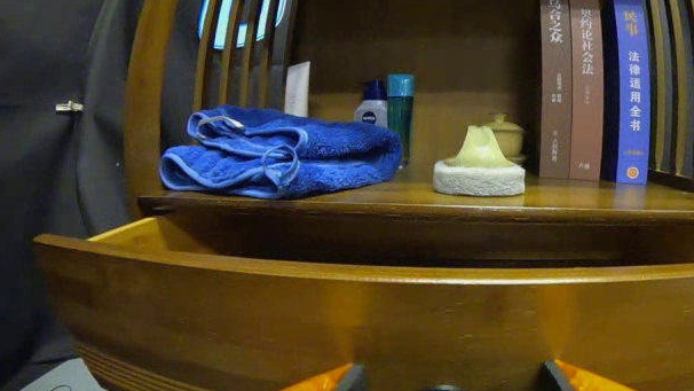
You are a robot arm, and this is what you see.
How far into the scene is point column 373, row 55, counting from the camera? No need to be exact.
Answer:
about 56 cm
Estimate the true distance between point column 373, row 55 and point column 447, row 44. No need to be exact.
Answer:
about 12 cm
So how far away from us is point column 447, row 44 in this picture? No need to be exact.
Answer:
about 53 cm
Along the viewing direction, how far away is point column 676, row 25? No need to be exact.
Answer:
about 26 cm
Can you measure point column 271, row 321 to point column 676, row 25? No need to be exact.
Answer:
about 50 cm
